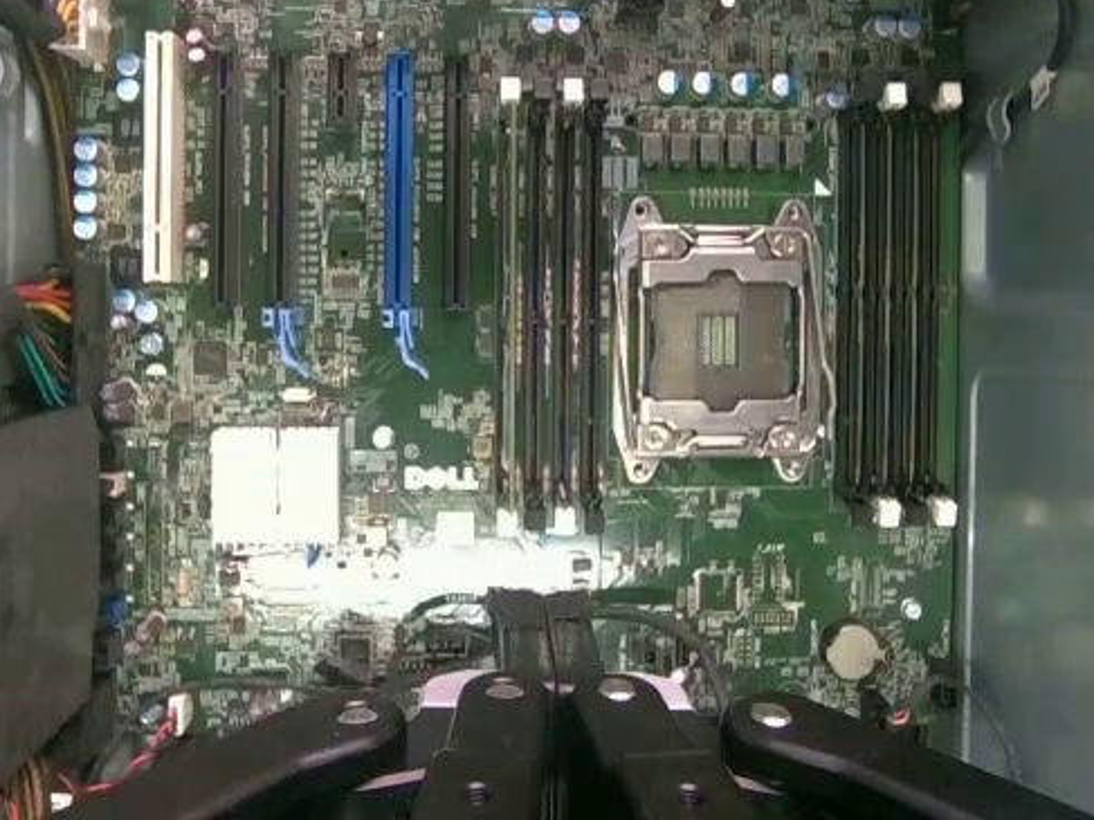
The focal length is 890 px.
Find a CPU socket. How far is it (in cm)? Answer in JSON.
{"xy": [722, 371], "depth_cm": 32.6}
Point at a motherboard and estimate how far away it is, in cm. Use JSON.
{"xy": [533, 257], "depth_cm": 32.5}
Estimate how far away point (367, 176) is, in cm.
32.4
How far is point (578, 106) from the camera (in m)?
0.31
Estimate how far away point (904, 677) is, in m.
0.33
